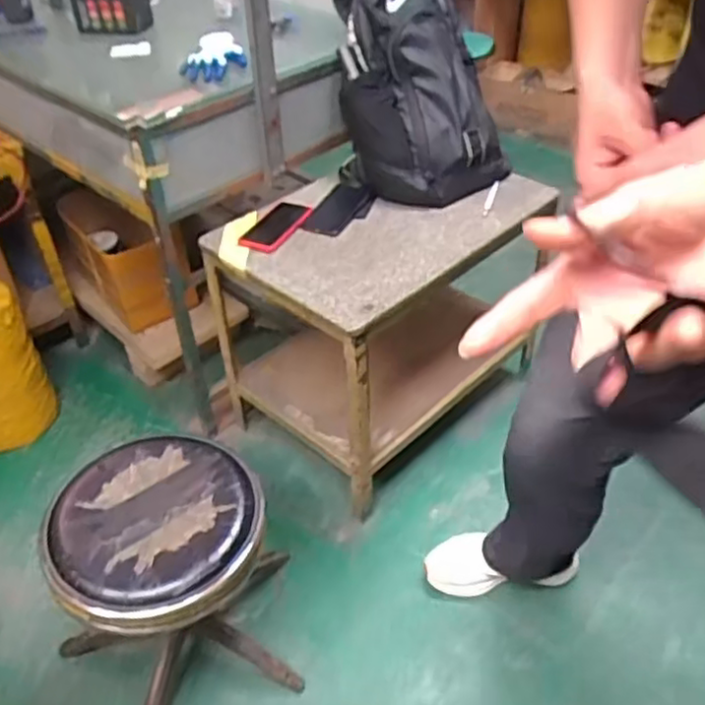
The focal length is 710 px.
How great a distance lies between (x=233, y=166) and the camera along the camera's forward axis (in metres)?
1.300

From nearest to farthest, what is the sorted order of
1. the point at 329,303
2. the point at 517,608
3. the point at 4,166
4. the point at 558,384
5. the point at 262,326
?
the point at 558,384, the point at 329,303, the point at 517,608, the point at 4,166, the point at 262,326

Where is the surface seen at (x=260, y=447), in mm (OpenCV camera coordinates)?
(-199, 205, 1523)

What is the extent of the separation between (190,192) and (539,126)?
69.39 inches

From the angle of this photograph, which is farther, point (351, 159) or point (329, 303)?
point (351, 159)

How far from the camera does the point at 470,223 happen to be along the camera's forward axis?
4.269ft

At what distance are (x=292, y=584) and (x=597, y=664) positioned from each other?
21.53 inches

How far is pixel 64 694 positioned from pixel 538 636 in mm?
812

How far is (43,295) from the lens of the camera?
1.766 m

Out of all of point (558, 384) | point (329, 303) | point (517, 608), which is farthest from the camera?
point (517, 608)

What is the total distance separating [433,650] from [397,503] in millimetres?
294

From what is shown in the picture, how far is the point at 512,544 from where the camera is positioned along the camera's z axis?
1172 mm

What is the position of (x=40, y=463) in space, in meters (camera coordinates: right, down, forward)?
(-0.675, 0.240, 1.528)

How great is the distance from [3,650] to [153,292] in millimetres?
795

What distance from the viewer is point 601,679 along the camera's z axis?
117.8 centimetres

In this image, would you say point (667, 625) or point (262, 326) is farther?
point (262, 326)

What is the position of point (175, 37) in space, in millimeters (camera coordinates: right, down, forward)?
(-380, -677, 1518)

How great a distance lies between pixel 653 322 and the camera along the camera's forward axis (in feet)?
0.970

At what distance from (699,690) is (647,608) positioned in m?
0.144

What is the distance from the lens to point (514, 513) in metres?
1.109

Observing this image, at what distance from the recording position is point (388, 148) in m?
1.322

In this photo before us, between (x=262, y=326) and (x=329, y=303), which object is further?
(x=262, y=326)

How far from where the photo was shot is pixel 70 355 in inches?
68.45
